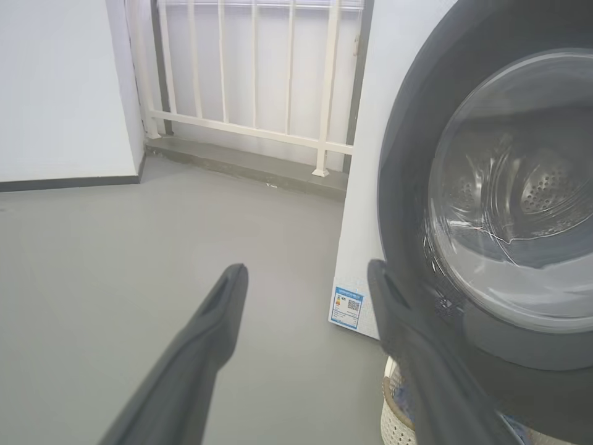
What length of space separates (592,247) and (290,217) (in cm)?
93.1

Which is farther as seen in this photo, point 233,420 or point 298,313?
point 298,313

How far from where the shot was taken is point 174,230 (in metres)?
1.122

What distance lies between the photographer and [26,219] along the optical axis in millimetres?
1160

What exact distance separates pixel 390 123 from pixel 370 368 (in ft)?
1.651

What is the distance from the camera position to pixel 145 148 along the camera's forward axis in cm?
171.8

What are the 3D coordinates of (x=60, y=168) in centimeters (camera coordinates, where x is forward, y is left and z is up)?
(134.1, 101.3, 23.2)

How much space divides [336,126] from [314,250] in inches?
24.40

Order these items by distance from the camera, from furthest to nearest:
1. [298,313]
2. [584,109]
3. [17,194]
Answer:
[17,194]
[298,313]
[584,109]

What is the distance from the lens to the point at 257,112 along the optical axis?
4.839 ft

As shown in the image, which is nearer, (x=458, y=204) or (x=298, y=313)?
(x=458, y=204)

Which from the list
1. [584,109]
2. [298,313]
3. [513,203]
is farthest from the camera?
[298,313]

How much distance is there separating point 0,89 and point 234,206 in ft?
3.208

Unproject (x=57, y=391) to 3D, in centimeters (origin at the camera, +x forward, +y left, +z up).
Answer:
(59.1, 45.4, -32.1)

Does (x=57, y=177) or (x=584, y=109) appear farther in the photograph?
(x=57, y=177)

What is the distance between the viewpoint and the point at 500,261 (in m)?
0.522

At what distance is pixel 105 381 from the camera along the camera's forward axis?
61.5 cm

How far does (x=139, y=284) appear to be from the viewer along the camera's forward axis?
2.846 ft

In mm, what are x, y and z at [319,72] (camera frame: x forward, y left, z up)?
(1273, -92, 632)

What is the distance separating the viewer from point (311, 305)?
818 millimetres

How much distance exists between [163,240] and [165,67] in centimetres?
99.1

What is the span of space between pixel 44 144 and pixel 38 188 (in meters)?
0.210

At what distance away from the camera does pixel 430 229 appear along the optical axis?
20.45 inches
